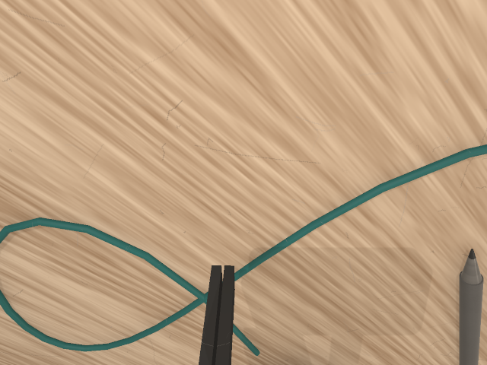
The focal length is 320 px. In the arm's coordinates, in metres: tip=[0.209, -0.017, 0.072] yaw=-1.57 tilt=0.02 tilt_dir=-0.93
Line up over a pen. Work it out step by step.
Pen: at (470, 311)
Spot straight below the gripper: (227, 222)
Offset right in the image ≈ 0.129 m
Offset up in the image ≈ -0.055 m
Image right, in the arm's axes = (cos(yaw), sin(yaw)) = (cos(-1.57), sin(-1.57)) = (0.001, -1.000)
Image up, in the arm's axes = (-sin(yaw), cos(yaw)) = (1.000, 0.001)
Move = offset right × image right + offset up × image up = 0.129 × (0.001, -1.000) + (-0.055) × (1.000, 0.001) = (-0.055, -0.129) m
Target = tip + move = (0.209, -0.017) + (-0.055, -0.129) = (0.154, -0.146) m
Length of the move = √((-0.055)² + (-0.129)²) = 0.140 m
Lined up before the move (within 0.02 m)? 0.140 ≥ 0.02, so no
